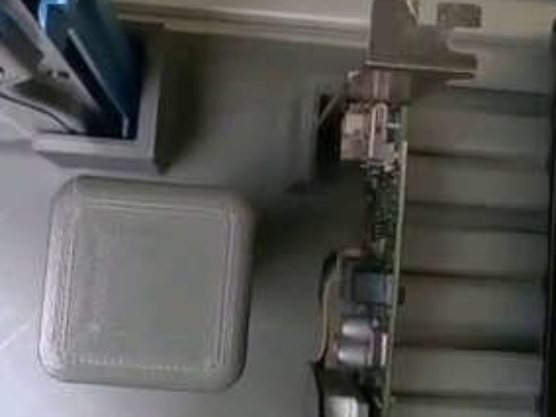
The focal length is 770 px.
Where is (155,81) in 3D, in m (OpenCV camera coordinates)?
(-0.033, -0.035, 0.209)

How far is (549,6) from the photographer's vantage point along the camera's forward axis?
0.26 metres

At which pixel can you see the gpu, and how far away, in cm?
[378,251], 18.7 cm

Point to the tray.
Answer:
(247, 143)

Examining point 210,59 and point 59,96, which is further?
point 210,59

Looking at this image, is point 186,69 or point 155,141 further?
point 186,69

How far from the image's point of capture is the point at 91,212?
0.345 feet

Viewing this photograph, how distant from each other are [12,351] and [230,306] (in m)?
0.16

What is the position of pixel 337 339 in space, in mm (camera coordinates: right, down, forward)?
(14, 31, 183)

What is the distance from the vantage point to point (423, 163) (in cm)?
25.9

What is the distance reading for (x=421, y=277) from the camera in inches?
10.11

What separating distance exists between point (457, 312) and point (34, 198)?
0.14 metres

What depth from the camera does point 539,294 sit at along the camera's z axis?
25.8 centimetres

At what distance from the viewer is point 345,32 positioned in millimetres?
259

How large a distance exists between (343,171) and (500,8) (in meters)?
0.09

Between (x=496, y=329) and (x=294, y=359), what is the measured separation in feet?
0.22

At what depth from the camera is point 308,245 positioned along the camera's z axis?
24.9 cm

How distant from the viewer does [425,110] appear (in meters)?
0.26

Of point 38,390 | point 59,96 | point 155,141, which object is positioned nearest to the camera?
point 59,96
